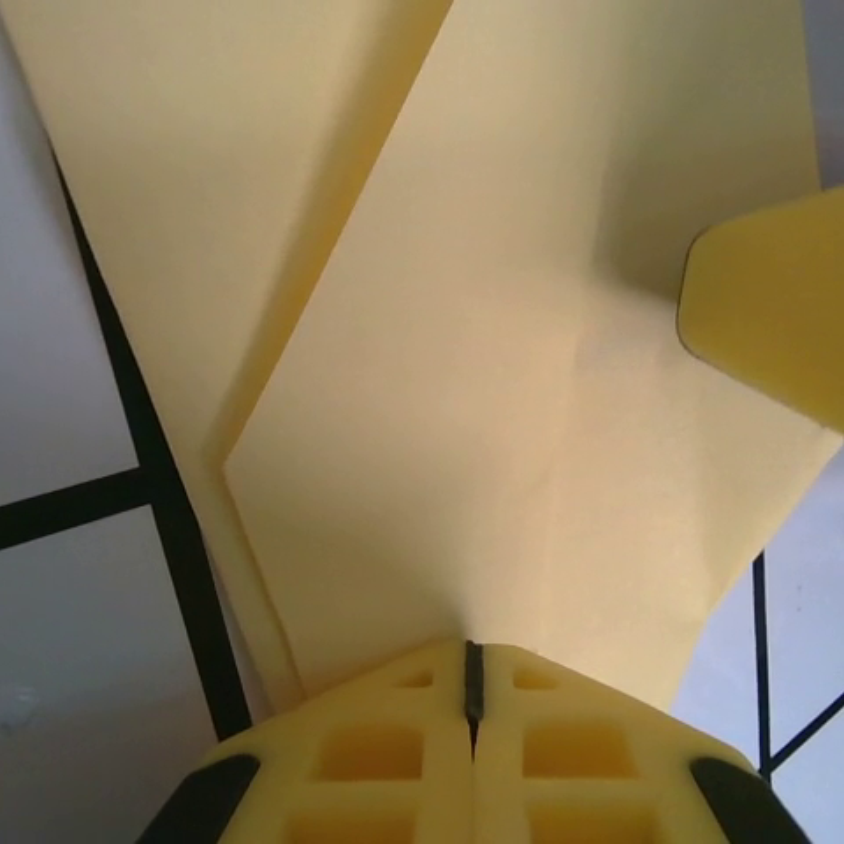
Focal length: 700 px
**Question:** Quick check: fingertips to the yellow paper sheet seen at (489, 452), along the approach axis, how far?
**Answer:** Something like 12 millimeters.

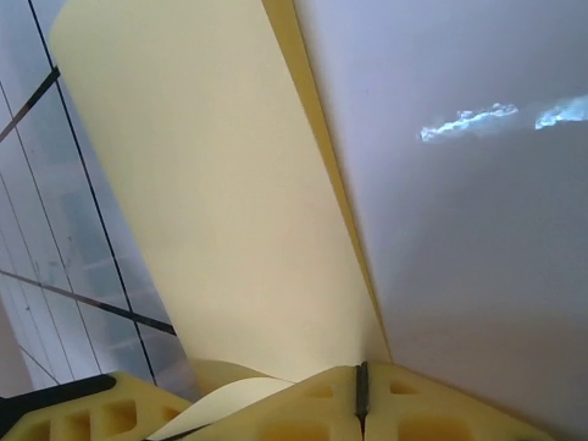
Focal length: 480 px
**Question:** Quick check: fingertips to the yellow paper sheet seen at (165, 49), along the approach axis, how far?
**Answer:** Something like 41 millimeters.

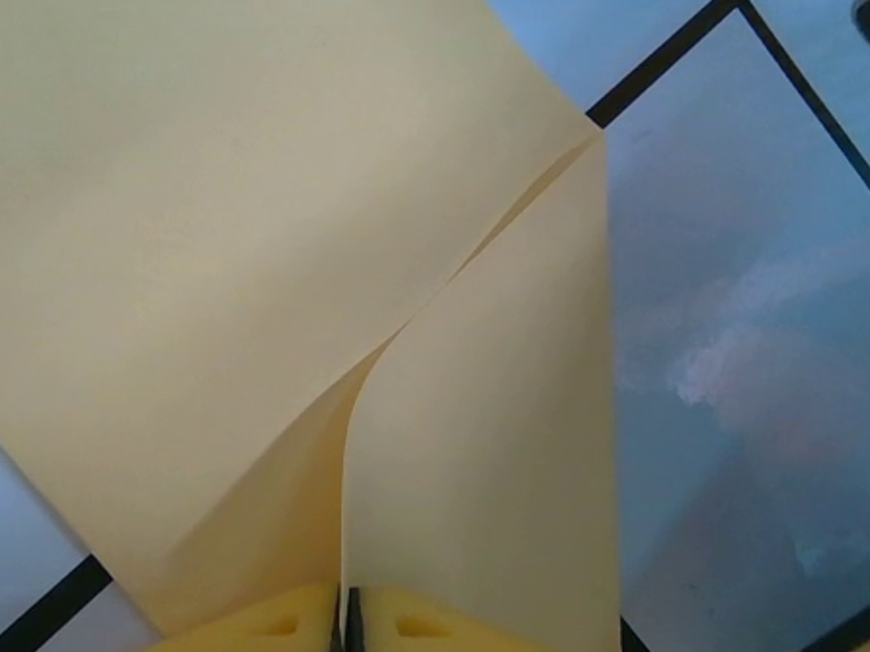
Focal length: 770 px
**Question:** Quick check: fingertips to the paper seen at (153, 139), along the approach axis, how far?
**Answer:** Something like 30 millimeters.

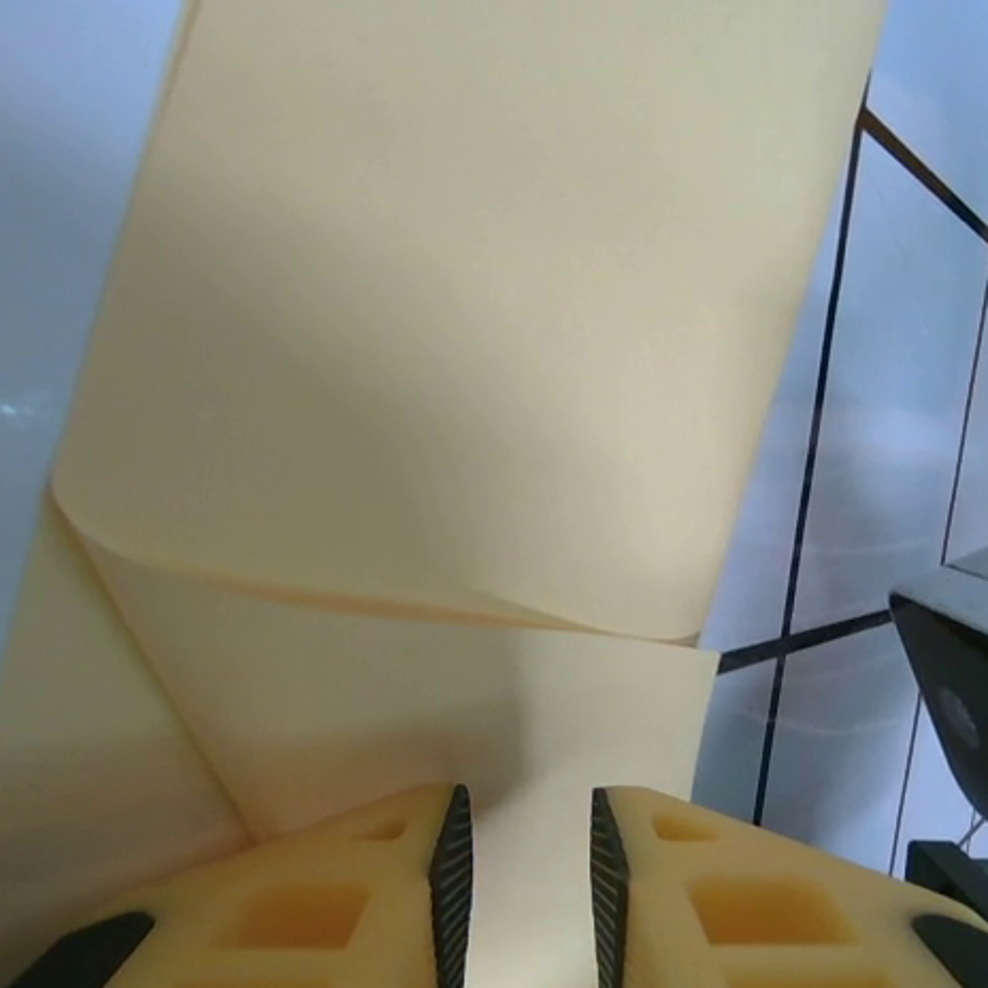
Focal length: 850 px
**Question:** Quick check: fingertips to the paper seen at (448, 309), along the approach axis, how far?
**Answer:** Something like 19 millimeters.

